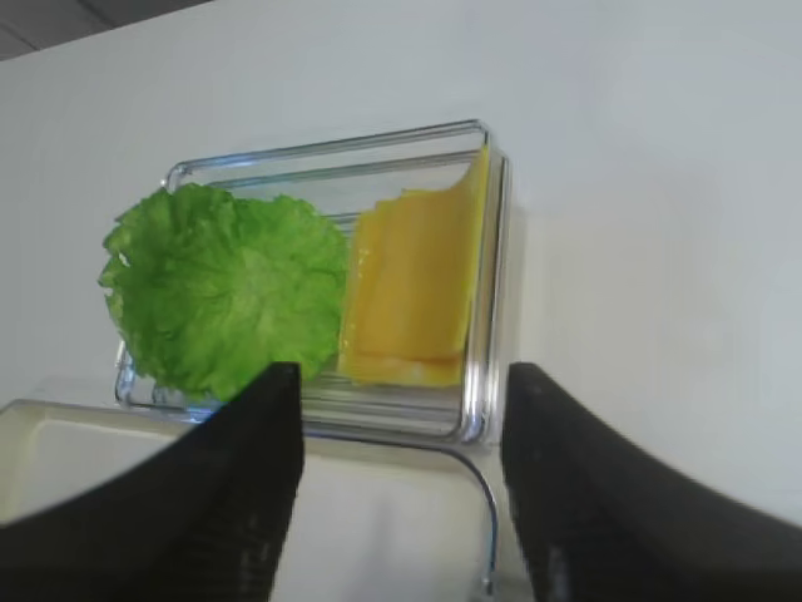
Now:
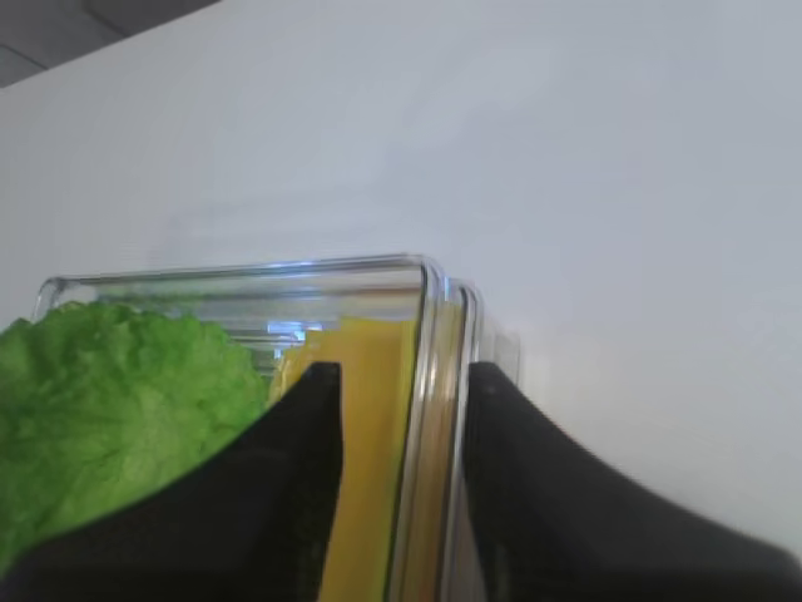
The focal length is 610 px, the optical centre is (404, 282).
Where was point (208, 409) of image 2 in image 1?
[299, 260]
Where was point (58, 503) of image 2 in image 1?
[185, 324]
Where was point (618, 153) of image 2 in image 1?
[595, 86]
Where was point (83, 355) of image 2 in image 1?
[200, 222]
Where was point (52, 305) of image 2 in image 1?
[178, 183]
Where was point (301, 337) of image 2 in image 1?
[372, 206]
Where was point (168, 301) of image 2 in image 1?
[268, 184]
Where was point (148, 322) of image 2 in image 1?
[246, 205]
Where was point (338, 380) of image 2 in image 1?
on the gripper
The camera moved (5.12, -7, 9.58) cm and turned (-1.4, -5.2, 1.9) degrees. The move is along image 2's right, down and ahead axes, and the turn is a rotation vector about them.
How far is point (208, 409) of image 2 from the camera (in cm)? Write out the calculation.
In image 1: (299, 260)
Lens distortion: small
Corrected for the turn = (299, 260) rotated by (1.4, 5.2, -1.9) degrees = (354, 248)
Parallax in y = 248 − 409 = -161 px
Pixels from centre = 248 − 282 = -34 px
Depth = (focal length × move down − pixels from centre × move ahead) ÷ parallax = (610 × (-7) − (-34) × 9.58) ÷ (-161) = (-4270 − (-325.72)) ÷ (-161) = -3944.28 ÷ (-161) = 24.5 cm
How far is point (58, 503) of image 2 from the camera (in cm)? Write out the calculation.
In image 1: (185, 324)
Lens distortion: small
Corrected for the turn = (185, 324) rotated by (1.4, 5.2, -1.9) degrees = (247, 314)
Parallax in x = 247 − 58 = 189 px
Pixels from centre = 247 − 404 = -157 px
Depth = (focal length × move right − pixels from centre × move ahead) ÷ parallax = (610 × 5.12 − (-157) × 9.58) ÷ 189 = (3123.2 − (-1504.06)) ÷ 189 = 4627.26 ÷ 189 = 24.5 cm
